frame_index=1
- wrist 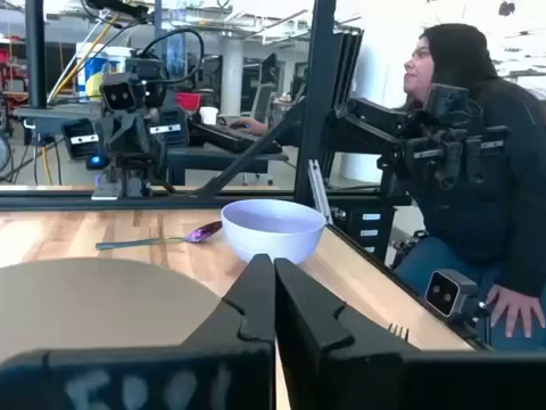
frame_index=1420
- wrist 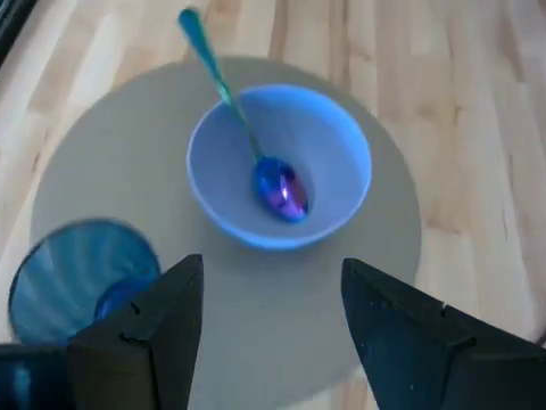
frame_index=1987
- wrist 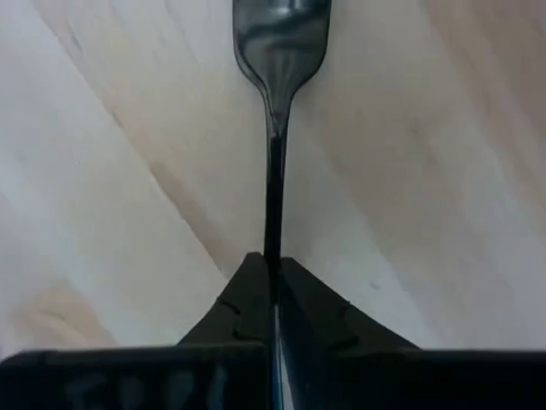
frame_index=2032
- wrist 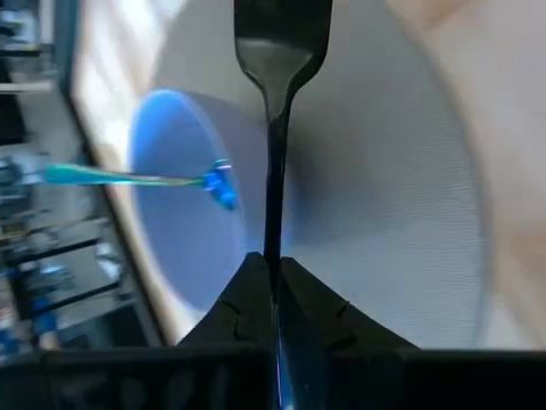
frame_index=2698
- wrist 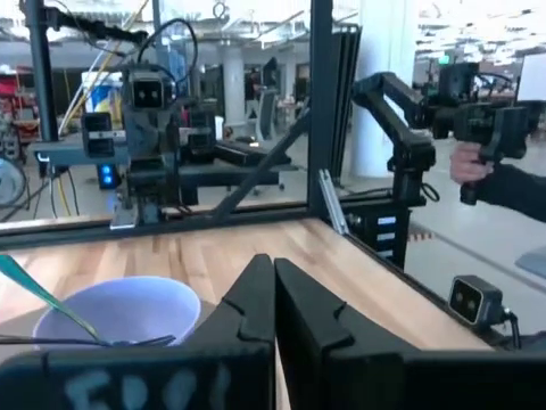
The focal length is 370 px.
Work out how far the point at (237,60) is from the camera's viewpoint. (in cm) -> 332.1 cm
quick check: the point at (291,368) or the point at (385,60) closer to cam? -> The point at (291,368)
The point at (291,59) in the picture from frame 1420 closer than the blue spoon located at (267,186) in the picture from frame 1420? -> No
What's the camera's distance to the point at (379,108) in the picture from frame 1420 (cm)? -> 42.5 cm
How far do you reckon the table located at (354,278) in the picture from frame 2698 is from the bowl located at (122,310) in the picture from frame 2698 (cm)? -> 27.4 cm
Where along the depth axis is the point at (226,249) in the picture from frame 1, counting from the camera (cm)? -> 52.5 cm
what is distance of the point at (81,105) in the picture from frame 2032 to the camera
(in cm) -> 59.9 cm
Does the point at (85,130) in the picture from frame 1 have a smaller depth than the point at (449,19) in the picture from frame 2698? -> Yes
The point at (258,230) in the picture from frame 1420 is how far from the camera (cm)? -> 31.9 cm
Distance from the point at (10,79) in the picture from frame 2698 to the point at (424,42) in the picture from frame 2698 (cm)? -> 392.2 cm
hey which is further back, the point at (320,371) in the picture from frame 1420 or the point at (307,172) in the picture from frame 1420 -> The point at (307,172) in the picture from frame 1420
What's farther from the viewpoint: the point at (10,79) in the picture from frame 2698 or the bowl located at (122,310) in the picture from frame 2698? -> The point at (10,79) in the picture from frame 2698
